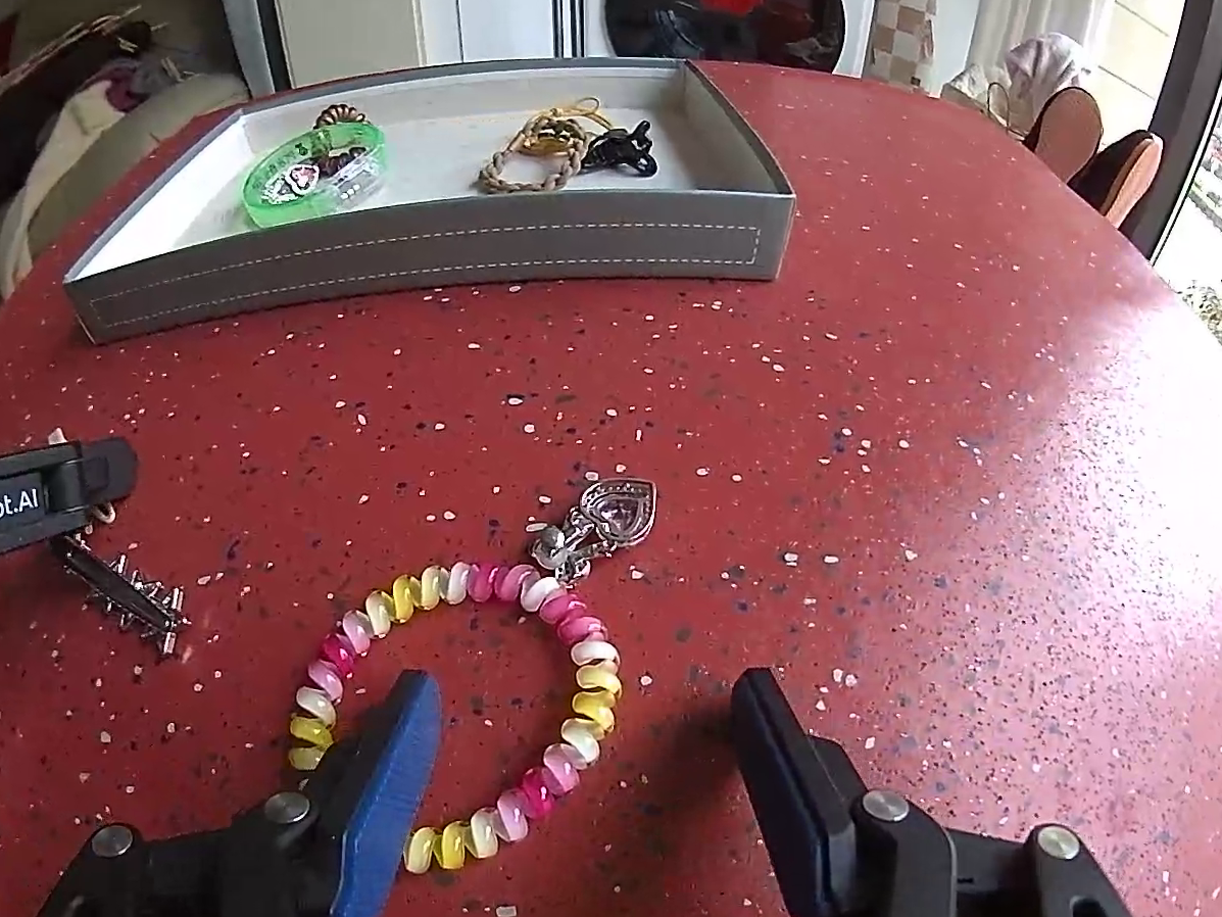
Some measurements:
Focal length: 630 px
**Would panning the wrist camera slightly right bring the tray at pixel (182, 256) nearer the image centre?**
No.

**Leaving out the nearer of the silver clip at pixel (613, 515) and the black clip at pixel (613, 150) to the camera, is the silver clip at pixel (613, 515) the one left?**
No.

